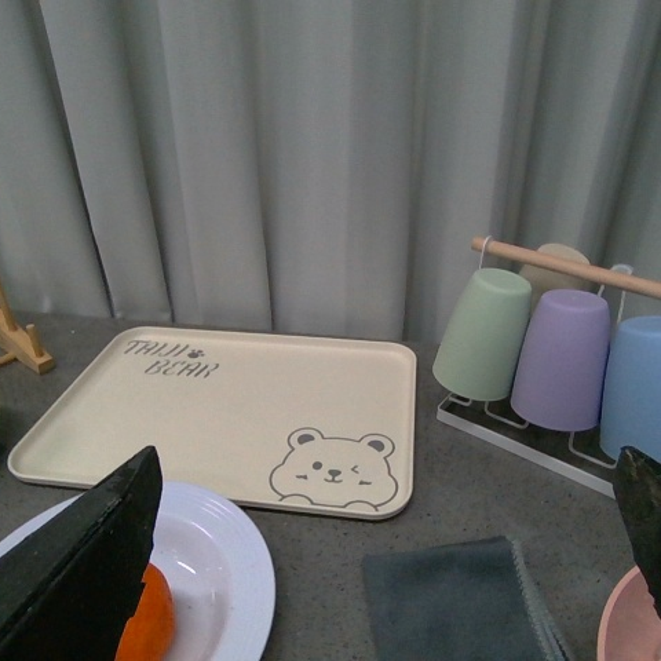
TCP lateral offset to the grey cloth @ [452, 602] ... Right 77 mm.
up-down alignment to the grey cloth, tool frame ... Down 288 mm.
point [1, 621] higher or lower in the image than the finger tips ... Lower.
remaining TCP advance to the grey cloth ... 166 mm.
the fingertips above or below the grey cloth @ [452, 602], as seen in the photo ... Above.
